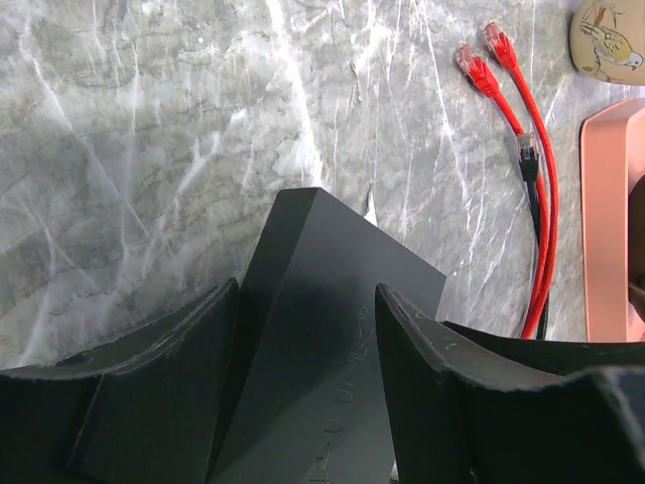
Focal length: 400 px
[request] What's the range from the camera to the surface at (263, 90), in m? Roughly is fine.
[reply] about 0.16 metres
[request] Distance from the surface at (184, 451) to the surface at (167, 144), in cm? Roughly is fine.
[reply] about 10 centimetres
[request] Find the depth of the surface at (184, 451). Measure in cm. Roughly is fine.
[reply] about 10 centimetres
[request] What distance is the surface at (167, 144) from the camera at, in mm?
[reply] about 136 millimetres
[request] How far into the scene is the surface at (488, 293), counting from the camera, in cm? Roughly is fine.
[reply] about 29 centimetres
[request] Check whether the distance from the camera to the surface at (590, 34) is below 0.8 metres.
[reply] yes
